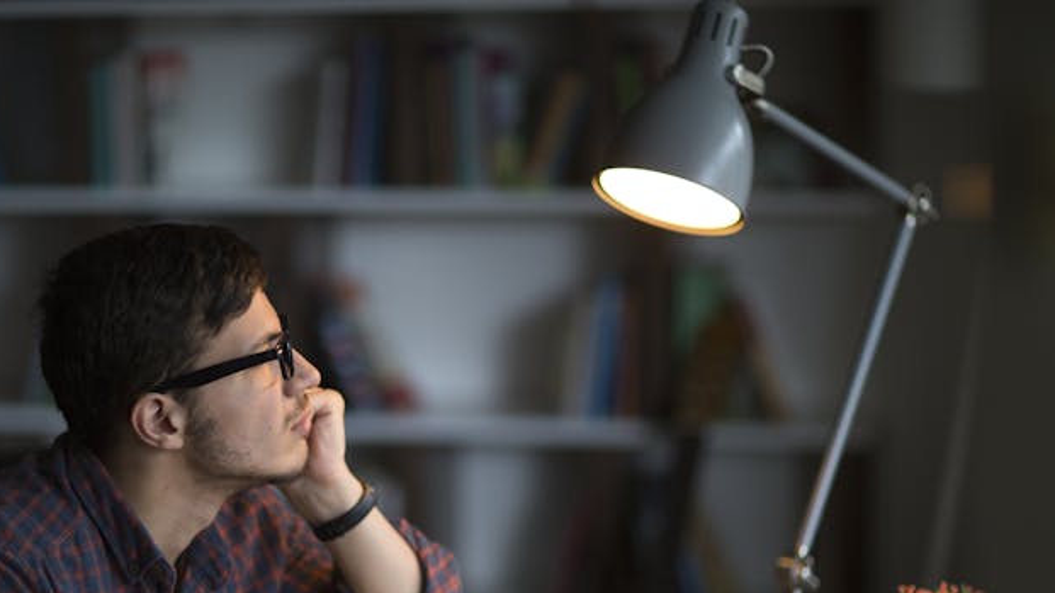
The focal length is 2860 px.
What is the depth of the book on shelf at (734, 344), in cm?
373.4
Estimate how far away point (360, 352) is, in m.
3.851
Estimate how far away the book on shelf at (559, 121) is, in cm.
372.1
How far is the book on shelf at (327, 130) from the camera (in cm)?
381.7
